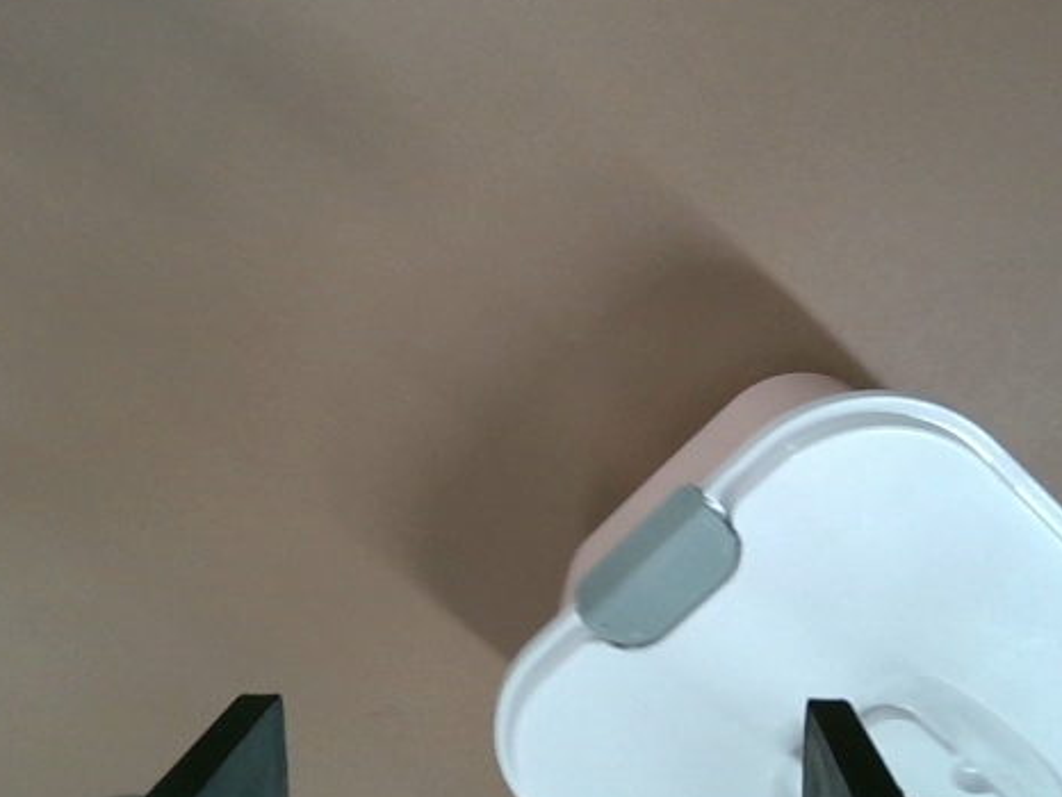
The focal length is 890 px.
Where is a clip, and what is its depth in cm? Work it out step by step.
Position in the image: (657, 568)
Edge pixels: (595, 637), (724, 512)
Size in the image = √((724 − 595)² + (637 − 512)²) = 180 px
True size ≈ 6.7 cm
Distance = focal length × true size ÷ size in the image = 890 × 6.7 ÷ 180 = 33.1 cm
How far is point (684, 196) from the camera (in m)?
0.433
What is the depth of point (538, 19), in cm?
40.9
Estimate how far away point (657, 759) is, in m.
0.348
